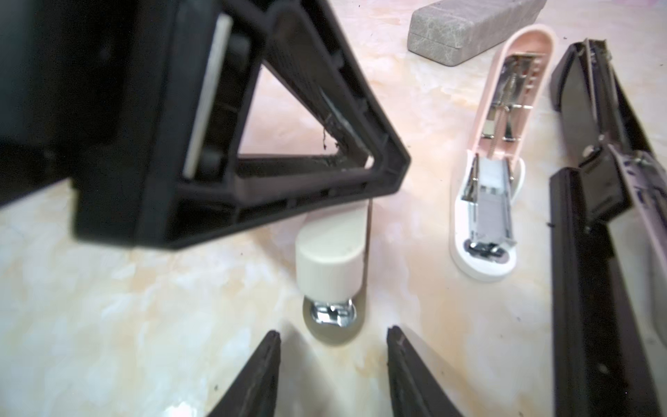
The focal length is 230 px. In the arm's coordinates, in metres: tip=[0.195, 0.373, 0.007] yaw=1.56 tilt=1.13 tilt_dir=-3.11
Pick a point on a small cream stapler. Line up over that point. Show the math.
Small cream stapler: pixel (328, 267)
Going straight down, the gripper lands at: (330, 346)
Gap right in the image ~ 0.002 m
Gap up in the image ~ 0.017 m
Image right, in the arm's axes = (cos(yaw), sin(yaw)) = (cos(1.56), sin(1.56)) = (0.011, 1.000)
Image up, in the arm's axes = (-sin(yaw), cos(yaw)) = (-1.000, 0.011)
Move = gap right * image right + gap up * image up = 0.002 * (0.011, 1.000) + 0.017 * (-1.000, 0.011) = (-0.017, 0.002) m
New position = tip + move = (0.195, 0.373) + (-0.017, 0.002) = (0.178, 0.375) m
Distance to move = sqrt((-0.017)**2 + 0.002**2) = 0.017 m
Lined up to begin with (within 0.02 m)? 0.017 < 0.02, so yes
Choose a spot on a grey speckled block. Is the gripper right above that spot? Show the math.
Grey speckled block: pixel (469, 25)
Going straight down, the gripper lands at: (330, 346)
Gap right in the image ~ 0.130 m
Gap up in the image ~ 0.235 m
Image right, in the arm's axes = (cos(yaw), sin(yaw)) = (cos(1.56), sin(1.56)) = (0.011, 1.000)
Image up, in the arm's axes = (-sin(yaw), cos(yaw)) = (-1.000, 0.011)
Move = gap right * image right + gap up * image up = 0.130 * (0.011, 1.000) + 0.235 * (-1.000, 0.011) = (-0.234, 0.133) m
New position = tip + move = (0.195, 0.373) + (-0.234, 0.133) = (-0.039, 0.506) m
Distance to move = sqrt((-0.234)**2 + 0.133**2) = 0.269 m
Lined up (within 0.02 m)? 0.269 >= 0.02, so no
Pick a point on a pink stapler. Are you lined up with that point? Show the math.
Pink stapler: pixel (494, 202)
Going straight down, the gripper lands at: (330, 346)
Gap right in the image ~ 0.083 m
Gap up in the image ~ 0.055 m
Image right, in the arm's axes = (cos(yaw), sin(yaw)) = (cos(1.56), sin(1.56)) = (0.011, 1.000)
Image up, in the arm's axes = (-sin(yaw), cos(yaw)) = (-1.000, 0.011)
Move = gap right * image right + gap up * image up = 0.083 * (0.011, 1.000) + 0.055 * (-1.000, 0.011) = (-0.054, 0.084) m
New position = tip + move = (0.195, 0.373) + (-0.054, 0.084) = (0.141, 0.457) m
Distance to move = sqrt((-0.054)**2 + 0.084**2) = 0.100 m
Lined up (within 0.02 m)? 0.100 >= 0.02, so no
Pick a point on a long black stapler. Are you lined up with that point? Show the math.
Long black stapler: pixel (595, 288)
Going straight down, the gripper lands at: (330, 346)
Gap right in the image ~ 0.112 m
Gap up in the image ~ 0.016 m
Image right, in the arm's axes = (cos(yaw), sin(yaw)) = (cos(1.56), sin(1.56)) = (0.011, 1.000)
Image up, in the arm's axes = (-sin(yaw), cos(yaw)) = (-1.000, 0.011)
Move = gap right * image right + gap up * image up = 0.112 * (0.011, 1.000) + 0.016 * (-1.000, 0.011) = (-0.015, 0.112) m
New position = tip + move = (0.195, 0.373) + (-0.015, 0.112) = (0.180, 0.485) m
Distance to move = sqrt((-0.015)**2 + 0.112**2) = 0.113 m
Lined up (within 0.02 m)? 0.113 >= 0.02, so no
